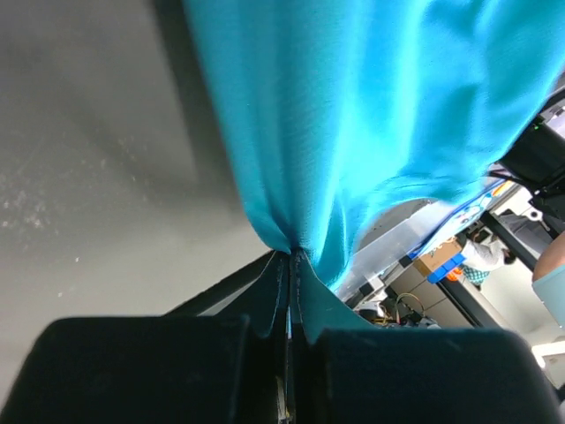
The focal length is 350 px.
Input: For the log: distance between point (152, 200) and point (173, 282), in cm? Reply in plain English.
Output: The distance is about 8.1 cm.
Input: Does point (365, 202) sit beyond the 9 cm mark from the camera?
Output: yep
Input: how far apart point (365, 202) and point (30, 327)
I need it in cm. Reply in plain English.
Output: I'd say 17.0 cm.
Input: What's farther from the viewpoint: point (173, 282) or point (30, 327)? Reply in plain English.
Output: point (173, 282)
